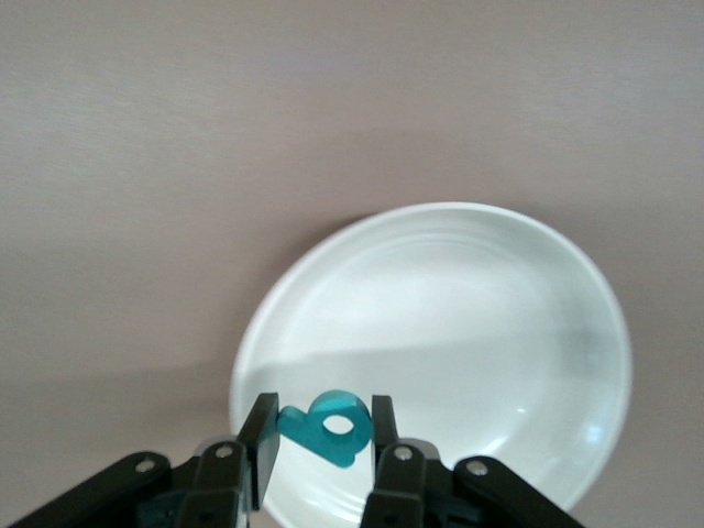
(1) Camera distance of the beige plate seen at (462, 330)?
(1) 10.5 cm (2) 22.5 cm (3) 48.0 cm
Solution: 2
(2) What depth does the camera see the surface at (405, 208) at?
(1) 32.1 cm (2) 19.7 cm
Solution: 2
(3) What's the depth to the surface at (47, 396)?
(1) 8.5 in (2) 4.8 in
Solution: 1
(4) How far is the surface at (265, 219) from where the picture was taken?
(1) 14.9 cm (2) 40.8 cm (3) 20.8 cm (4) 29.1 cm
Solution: 3
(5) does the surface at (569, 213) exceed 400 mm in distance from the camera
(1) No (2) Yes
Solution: 1
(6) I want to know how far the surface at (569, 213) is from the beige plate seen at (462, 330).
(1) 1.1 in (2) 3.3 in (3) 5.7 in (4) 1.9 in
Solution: 2
